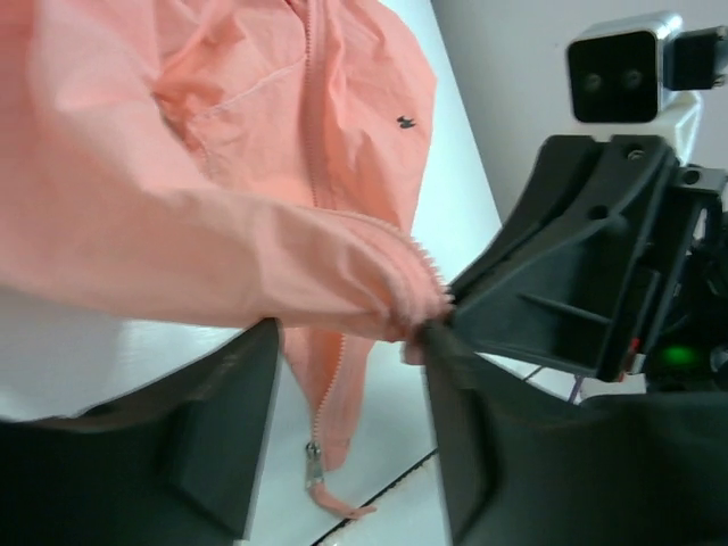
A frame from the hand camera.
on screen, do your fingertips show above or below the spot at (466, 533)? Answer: In the camera image, the fingertips are above the spot at (466, 533).
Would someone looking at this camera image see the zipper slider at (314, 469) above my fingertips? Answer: No.
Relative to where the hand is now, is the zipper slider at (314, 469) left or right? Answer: I'm going with left.
